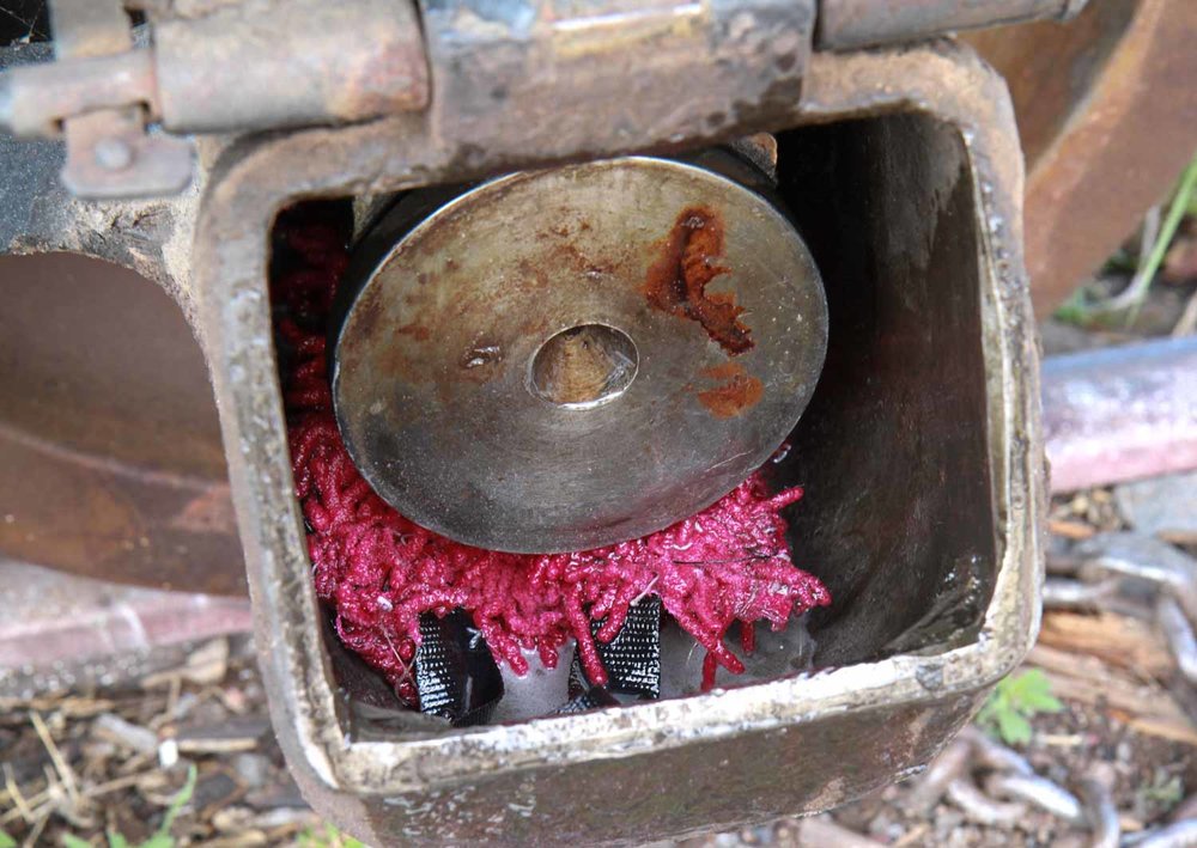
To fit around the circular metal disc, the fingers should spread 0.136 m.
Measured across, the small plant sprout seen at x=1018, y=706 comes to 0.033 m.
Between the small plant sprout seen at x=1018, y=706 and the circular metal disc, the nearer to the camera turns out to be the circular metal disc.
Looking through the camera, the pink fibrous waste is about 0.632 m away.
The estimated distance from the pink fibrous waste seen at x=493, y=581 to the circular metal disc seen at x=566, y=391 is 0.078 m.
